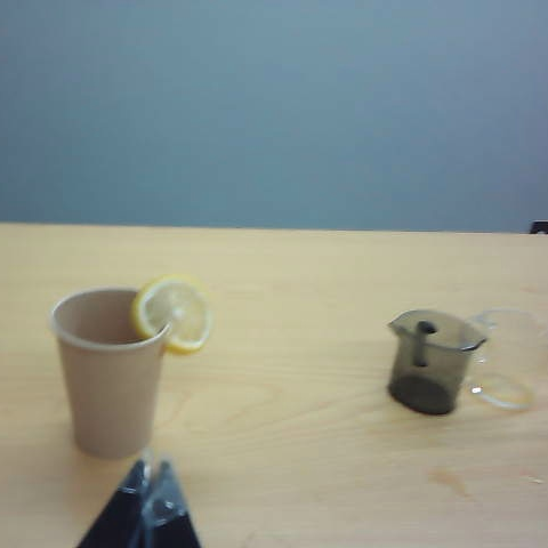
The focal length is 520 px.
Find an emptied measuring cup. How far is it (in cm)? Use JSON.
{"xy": [425, 385], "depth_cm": 38.8}
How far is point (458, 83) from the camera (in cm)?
178.7
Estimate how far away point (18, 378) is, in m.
0.408
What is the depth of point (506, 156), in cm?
196.9
